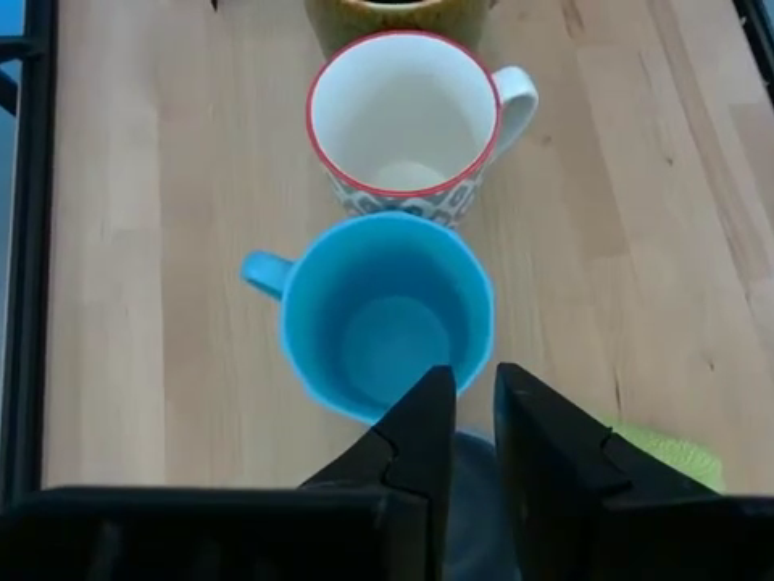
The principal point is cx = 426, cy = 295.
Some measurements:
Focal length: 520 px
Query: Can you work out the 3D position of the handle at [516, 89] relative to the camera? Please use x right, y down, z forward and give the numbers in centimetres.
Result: (4.2, -9.7, 24.4)
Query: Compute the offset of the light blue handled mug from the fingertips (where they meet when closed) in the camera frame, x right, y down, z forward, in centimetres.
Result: (-3.4, -2.1, 18.6)
